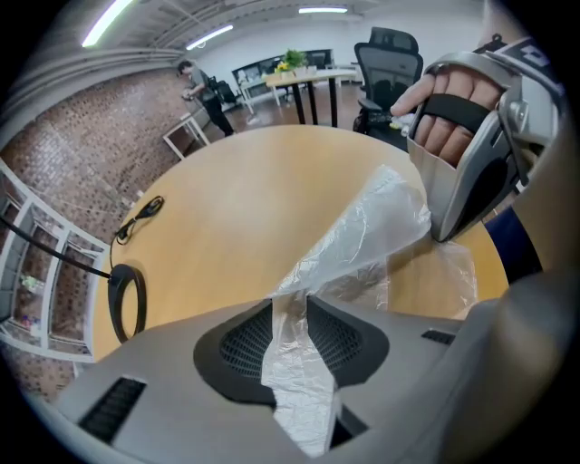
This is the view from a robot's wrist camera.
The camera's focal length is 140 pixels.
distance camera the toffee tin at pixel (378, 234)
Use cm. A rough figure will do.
No toffee tin visible
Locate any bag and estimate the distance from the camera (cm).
(362, 236), 13 cm
